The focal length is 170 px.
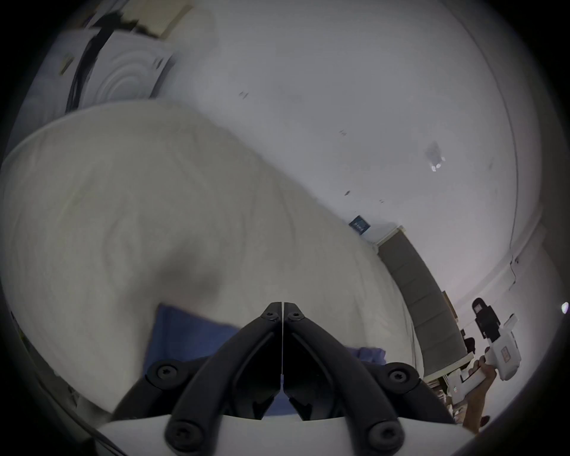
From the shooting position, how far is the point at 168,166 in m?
0.361

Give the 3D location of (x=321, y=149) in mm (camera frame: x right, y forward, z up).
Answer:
(234, 1004, 513)

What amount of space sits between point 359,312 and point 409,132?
3.960 feet

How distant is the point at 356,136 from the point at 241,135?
29.53 inches

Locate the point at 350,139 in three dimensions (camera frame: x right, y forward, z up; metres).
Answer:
(0.424, 0.951, 0.581)

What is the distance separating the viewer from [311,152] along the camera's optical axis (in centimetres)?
101.7

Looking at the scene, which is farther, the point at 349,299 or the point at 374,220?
the point at 374,220

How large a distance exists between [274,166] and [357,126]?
608 millimetres

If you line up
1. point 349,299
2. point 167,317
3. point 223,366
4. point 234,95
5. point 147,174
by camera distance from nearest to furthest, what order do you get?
1. point 223,366
2. point 167,317
3. point 147,174
4. point 349,299
5. point 234,95

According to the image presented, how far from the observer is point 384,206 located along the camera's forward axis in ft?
4.015

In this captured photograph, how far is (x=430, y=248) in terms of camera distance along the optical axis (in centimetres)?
147.0

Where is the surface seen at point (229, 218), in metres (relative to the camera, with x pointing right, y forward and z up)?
(-0.141, 0.408, 0.025)

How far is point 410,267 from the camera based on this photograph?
38.43 inches

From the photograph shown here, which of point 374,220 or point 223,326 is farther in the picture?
point 374,220

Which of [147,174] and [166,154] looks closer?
[147,174]

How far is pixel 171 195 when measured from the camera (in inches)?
12.60

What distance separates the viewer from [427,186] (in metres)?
1.074

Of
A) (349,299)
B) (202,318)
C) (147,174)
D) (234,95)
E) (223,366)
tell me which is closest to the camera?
(223,366)

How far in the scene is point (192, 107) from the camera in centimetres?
75.0

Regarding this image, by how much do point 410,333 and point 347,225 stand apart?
2.895 feet

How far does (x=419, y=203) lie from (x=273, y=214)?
1.370m

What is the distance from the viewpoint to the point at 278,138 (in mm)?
974

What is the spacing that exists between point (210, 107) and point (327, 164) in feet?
2.877
